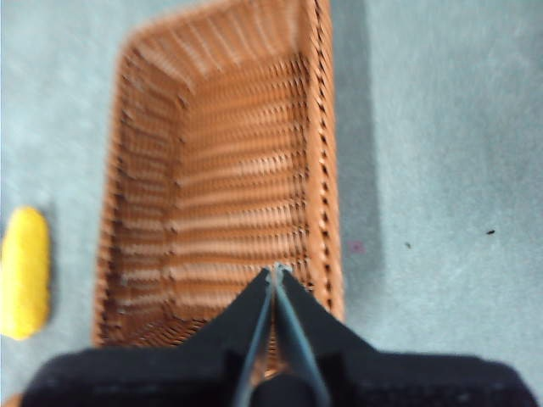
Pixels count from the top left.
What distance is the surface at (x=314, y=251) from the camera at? It's 24.0 cm away.
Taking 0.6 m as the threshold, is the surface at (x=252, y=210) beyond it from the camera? no
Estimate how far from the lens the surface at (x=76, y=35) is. Estimated at 46.0 cm.
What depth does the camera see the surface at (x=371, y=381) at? 5.3 cm, roughly.
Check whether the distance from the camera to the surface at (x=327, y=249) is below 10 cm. no
